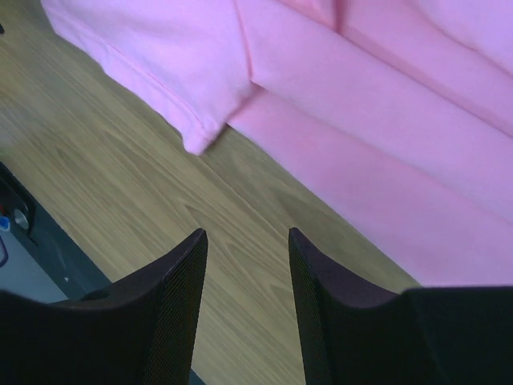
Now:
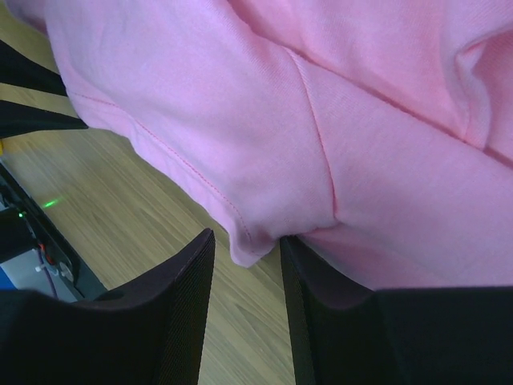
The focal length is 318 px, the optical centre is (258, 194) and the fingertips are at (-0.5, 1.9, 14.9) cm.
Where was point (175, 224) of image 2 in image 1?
[136, 140]
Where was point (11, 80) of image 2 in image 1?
out of view
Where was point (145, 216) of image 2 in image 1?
[109, 138]
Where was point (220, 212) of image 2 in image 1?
[176, 115]
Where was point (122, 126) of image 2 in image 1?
[94, 48]
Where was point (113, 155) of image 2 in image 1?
[82, 82]
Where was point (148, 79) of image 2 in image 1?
out of view
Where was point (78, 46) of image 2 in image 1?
out of view
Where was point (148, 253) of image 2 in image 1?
[110, 176]
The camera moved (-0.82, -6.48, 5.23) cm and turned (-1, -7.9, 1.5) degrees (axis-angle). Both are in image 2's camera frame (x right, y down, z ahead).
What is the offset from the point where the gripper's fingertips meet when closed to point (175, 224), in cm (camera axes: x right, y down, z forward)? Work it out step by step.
Match in image 1: (136, 140)
Lens distortion: small
With the camera's turn undone = (136, 140) rotated by (1, 7.9, -1.5) degrees = (182, 139)
Parallax in y = 139 - 224 = -85 px
Pixels from centre = 139 - 194 = -55 px
Depth = (focal length · move down - pixels from centre · move ahead) / parallax = (318 · (-6.48) - (-55) · 5.23) / (-85) = (-2060.64 - (-287.65)) / (-85) = -1772.99 / (-85) = 20.9 cm
Right of the camera = (x - centre x) · depth / focal length = (175 - 258) · 20.9 / 318 = -5.5 cm
Down from the camera = (y - centre y) · depth / focal length = (224 - 194) · 20.9 / 318 = 2.0 cm
Offset = (right, down, depth) - fingertips = (-5.5, 2.0, 20.9) - (-0.5, 1.9, 14.9) = (-5.0, 0.1, 6.0) cm
Would closing now pinch that exact spot? no
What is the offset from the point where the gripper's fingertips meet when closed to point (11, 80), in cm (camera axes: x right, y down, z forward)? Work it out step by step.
Match in image 1: out of view, so can't triangulate
Depth by eye ≈ 18.0 cm
Right of the camera ≈ -14.2 cm
Down from the camera ≈ -6.6 cm
Offset = (right, down, depth) - fingertips = (-14.2, -6.6, 18.0) - (-0.5, 1.9, 14.9) = (-13.7, -8.5, 3.1) cm
Would closing now pinch that exact spot? no
